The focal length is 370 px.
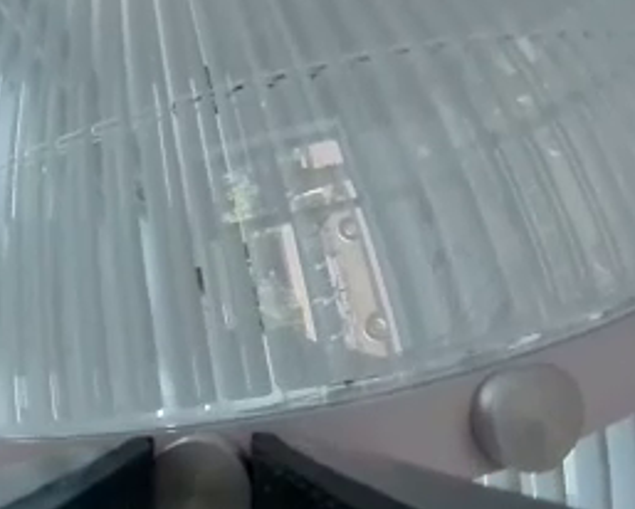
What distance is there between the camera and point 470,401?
0.398 feet

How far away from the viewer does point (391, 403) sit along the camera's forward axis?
0.120 meters

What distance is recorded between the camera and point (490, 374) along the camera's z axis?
0.122m

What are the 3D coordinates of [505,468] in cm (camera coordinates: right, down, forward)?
(6.7, 7.0, 11.9)

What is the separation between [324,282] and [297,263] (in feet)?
0.042

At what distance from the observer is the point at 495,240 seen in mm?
152

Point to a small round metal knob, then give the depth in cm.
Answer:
(201, 487), 9.8 cm

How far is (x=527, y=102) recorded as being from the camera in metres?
0.178

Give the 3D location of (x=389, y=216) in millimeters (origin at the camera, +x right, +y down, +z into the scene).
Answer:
(28, -15, 152)

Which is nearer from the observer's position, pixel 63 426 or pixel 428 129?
pixel 63 426

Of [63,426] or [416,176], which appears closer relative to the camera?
[63,426]

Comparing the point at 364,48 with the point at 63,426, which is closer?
the point at 63,426

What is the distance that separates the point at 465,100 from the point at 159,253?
0.157m

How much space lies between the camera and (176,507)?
0.097m

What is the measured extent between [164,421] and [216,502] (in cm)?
3.5

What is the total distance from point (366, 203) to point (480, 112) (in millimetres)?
76

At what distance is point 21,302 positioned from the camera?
0.426 ft

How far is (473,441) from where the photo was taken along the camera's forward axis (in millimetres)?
119
